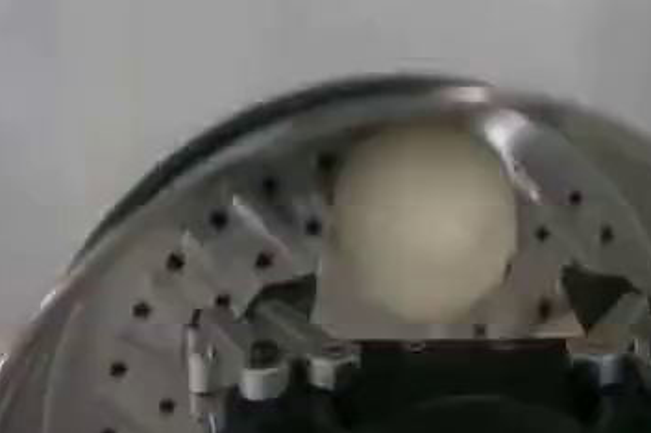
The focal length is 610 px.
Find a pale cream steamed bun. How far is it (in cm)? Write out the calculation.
Pixel: (424, 219)
Endpoints: (335, 223), (515, 223)
Size in pixels = 515 − 335 = 180 px
Physical size ≈ 6.7 cm
Distance = focal length × physical size / size in pixels = 610 × 6.7 / 180 = 22.7 cm
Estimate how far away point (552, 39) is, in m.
0.430
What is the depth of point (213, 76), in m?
0.371
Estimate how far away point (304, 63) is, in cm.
38.5
